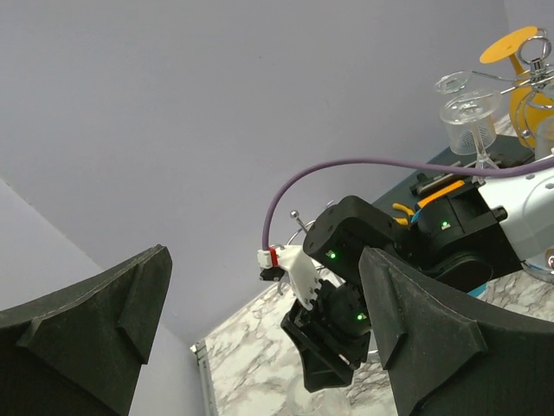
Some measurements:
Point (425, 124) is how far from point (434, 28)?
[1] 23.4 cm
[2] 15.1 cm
[1] 23.4 cm
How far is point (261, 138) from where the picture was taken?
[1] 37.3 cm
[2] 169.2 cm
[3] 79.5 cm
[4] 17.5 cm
[3] 79.5 cm
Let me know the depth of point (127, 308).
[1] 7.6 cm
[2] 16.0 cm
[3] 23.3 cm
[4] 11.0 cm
[4] 11.0 cm
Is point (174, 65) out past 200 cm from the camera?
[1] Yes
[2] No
[2] No
